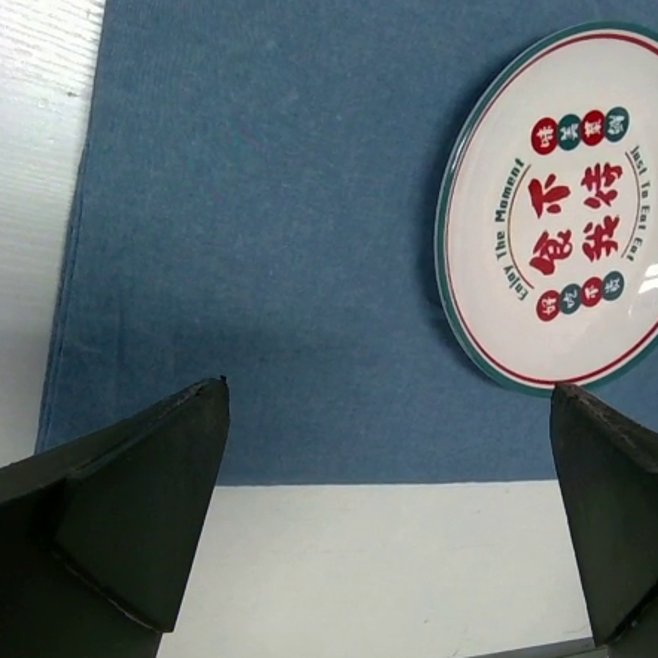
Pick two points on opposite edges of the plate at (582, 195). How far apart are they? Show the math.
Physical size ≈ 19.6 cm
Opposite edges: (526, 390), (630, 26)
Size in the image = √((630 - 526)² + (390 - 26)²) = 379 px
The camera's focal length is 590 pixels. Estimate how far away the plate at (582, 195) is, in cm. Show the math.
Depth = focal length · physical size / size in the image = 590 · 19.6 / 379 = 30.5 cm
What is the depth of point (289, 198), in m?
0.256
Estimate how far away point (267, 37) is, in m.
0.232
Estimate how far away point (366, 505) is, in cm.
33.0
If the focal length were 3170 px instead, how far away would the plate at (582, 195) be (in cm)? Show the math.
Depth = focal length · physical size / size in the image = 3170 · 19.6 / 379 = 163.9 cm
